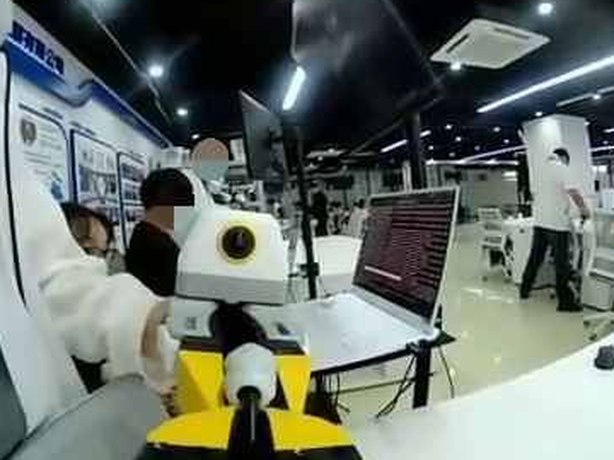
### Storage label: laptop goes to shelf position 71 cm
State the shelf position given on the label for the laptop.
71 cm

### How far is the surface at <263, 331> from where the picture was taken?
about 20.5 cm

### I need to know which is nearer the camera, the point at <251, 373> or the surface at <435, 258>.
the point at <251, 373>

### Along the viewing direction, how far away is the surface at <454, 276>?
about 461.0 cm

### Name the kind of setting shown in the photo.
an indoor office or lab

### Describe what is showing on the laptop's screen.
lines of text on a dark background

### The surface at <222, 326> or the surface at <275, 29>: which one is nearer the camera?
the surface at <222, 326>

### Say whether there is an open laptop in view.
yes

